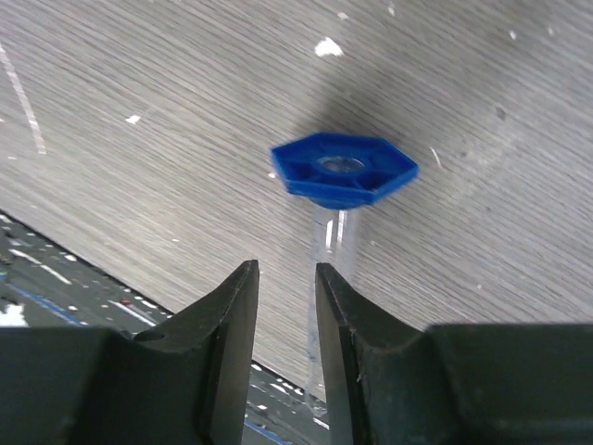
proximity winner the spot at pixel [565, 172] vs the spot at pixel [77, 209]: spot at pixel [565, 172]
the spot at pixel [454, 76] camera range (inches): 5.6
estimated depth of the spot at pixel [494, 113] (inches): 5.7
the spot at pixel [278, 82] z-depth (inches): 6.4
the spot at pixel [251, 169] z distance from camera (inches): 7.3
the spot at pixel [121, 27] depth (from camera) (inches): 6.6
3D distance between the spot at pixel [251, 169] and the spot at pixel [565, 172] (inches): 5.4
